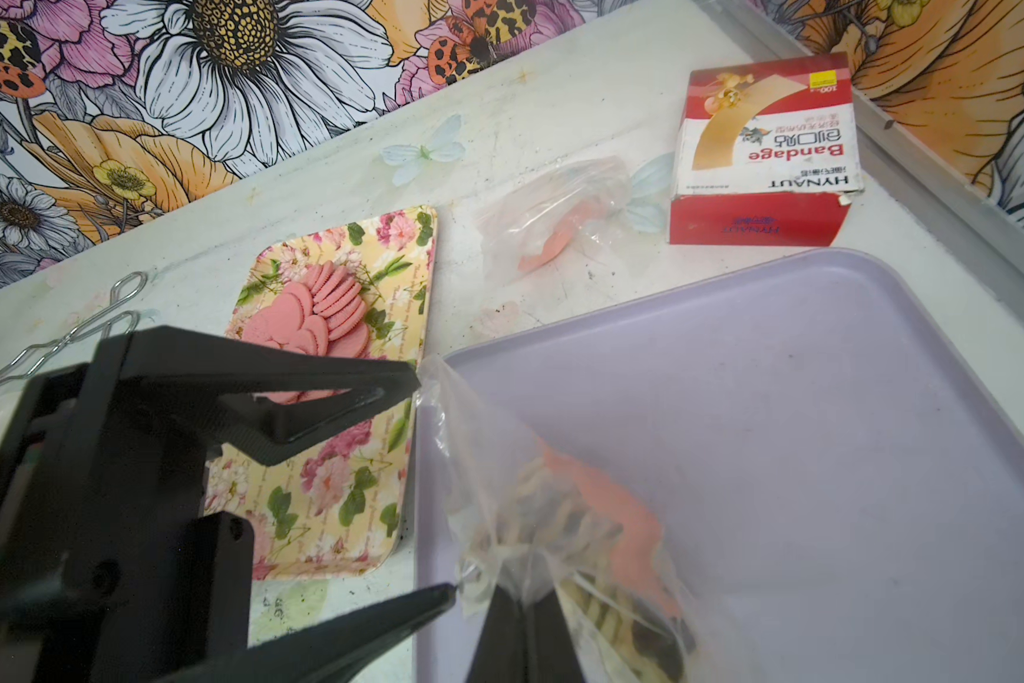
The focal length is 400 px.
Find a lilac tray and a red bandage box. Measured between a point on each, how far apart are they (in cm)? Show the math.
Lilac tray: pixel (772, 394), depth ≈ 22.9 cm
Red bandage box: pixel (768, 158), depth ≈ 26.1 cm
Difference in the image plane ≈ 14.3 cm
Depth difference = 26.1 - 22.9 = 3.2 cm
Straight-line distance = √(difference in the image plane² + depth difference²) = √(14.3² + 3.2²) = 14.7 cm
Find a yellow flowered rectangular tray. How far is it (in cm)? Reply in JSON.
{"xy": [320, 504], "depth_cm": 27.1}
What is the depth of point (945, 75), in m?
0.31
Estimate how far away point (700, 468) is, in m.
0.22
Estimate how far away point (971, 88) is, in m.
0.29
